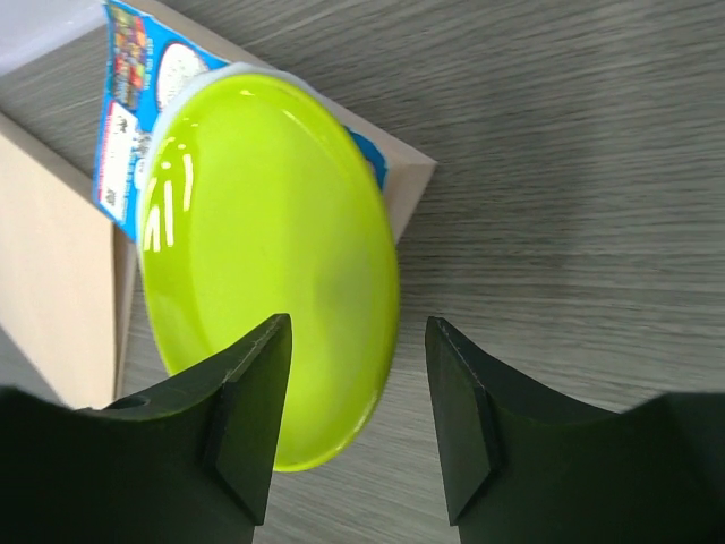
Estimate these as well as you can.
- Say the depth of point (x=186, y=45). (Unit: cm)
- 20.4 cm.
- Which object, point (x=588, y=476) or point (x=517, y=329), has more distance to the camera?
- Point (x=517, y=329).
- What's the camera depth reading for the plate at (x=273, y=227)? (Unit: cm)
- 17.5 cm.
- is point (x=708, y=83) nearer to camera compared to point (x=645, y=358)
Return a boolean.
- True
